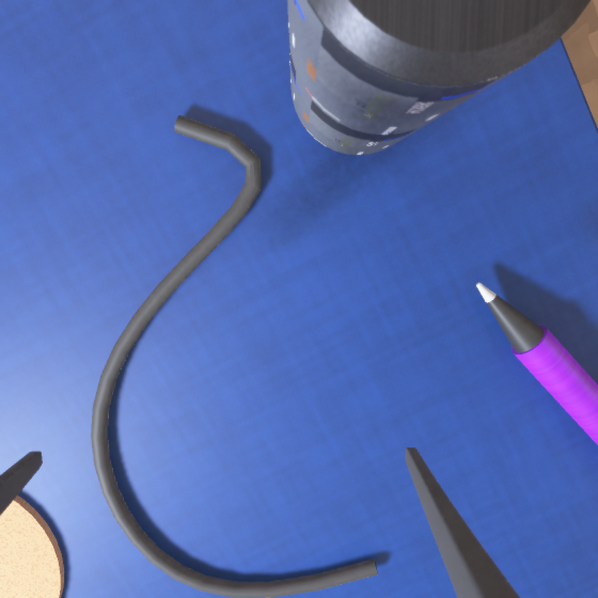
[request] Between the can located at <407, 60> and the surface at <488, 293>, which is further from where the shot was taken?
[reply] the surface at <488, 293>
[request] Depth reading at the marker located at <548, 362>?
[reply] 21.4cm
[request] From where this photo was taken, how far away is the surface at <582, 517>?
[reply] 24.5cm
